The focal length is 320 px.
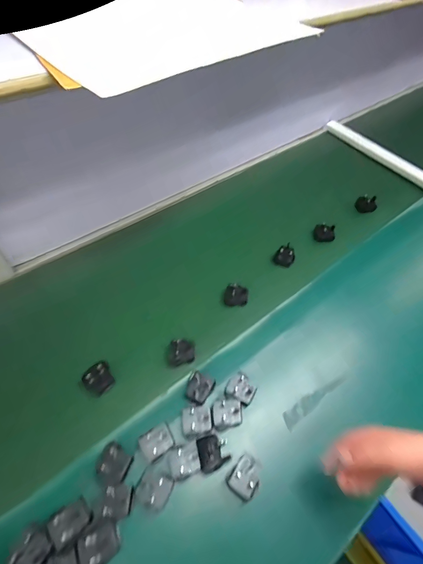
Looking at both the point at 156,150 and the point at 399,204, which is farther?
the point at 156,150

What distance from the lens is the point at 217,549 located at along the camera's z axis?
0.54 meters

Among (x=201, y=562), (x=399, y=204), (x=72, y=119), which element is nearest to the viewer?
(x=201, y=562)

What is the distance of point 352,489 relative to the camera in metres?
0.44

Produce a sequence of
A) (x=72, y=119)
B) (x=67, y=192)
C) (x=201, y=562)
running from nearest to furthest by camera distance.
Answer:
(x=201, y=562)
(x=72, y=119)
(x=67, y=192)

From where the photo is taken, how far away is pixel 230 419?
22.16 inches

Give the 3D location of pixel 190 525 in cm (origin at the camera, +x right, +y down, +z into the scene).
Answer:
(-3.1, 37.6, 54.8)

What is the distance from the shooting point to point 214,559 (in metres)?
0.53

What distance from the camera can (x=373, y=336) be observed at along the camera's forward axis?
1.07 meters

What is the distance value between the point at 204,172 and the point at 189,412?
3.614 ft

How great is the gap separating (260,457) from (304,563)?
146 millimetres

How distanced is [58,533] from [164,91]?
1.33 m

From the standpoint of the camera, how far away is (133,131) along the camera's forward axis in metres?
1.31

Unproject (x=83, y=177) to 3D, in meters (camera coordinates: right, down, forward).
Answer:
(-0.563, -0.467, 1.401)

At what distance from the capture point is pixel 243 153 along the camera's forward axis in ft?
4.34

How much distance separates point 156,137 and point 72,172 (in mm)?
397

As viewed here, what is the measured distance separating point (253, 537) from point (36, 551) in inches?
11.94

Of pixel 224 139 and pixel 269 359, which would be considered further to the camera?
pixel 224 139

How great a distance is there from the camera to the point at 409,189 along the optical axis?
939 millimetres

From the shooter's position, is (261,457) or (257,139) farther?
(257,139)

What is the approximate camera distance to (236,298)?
26.98 inches

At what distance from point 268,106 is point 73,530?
4.293 ft

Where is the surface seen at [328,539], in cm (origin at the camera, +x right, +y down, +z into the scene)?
(18.2, 39.2, 53.0)
